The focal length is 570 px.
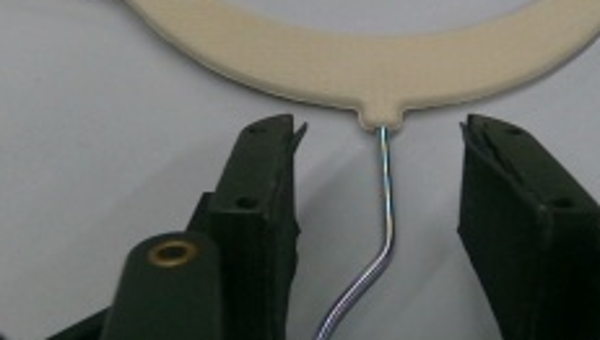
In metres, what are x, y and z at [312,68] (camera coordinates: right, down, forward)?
(0.003, -0.023, 0.129)

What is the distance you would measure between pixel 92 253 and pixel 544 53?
0.357 feet

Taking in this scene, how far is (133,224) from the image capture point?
0.383 ft

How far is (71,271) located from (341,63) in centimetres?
7.2

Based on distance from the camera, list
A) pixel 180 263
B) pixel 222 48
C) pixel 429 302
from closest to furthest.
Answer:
pixel 180 263 < pixel 429 302 < pixel 222 48

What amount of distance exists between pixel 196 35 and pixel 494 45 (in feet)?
0.233

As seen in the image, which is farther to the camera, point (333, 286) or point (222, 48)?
point (222, 48)

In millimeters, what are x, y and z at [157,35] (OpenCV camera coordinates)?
(-35, -33, 138)

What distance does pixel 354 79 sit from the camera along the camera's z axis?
0.127m

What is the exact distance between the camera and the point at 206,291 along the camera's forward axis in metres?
0.065

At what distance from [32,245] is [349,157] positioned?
2.62 inches

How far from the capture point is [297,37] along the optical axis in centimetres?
13.3

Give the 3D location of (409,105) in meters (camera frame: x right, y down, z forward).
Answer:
(0.025, -0.015, 0.125)

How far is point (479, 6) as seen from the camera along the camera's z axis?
13.9 centimetres

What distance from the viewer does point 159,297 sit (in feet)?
0.211

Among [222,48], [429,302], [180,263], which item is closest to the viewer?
[180,263]

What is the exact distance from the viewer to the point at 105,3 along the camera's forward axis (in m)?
0.142

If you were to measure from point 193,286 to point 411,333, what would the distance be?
54mm

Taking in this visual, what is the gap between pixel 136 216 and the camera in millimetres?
117

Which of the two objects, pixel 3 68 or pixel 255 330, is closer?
pixel 255 330

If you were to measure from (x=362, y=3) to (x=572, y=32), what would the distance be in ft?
0.169

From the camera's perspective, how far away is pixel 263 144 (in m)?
0.089

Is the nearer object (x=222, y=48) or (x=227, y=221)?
(x=227, y=221)
